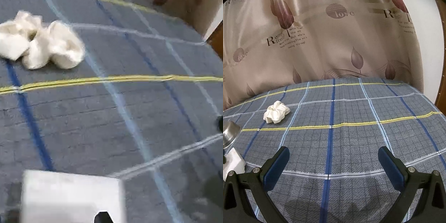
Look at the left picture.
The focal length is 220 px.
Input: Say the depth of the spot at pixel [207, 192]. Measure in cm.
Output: about 23.7 centimetres
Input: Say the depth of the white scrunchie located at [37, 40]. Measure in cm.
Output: about 21.6 centimetres
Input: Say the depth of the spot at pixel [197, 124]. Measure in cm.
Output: about 30.6 centimetres
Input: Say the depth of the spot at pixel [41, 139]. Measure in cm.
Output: about 17.9 centimetres
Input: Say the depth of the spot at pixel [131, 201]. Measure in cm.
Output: about 18.3 centimetres
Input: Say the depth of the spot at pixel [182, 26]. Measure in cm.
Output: about 57.1 centimetres
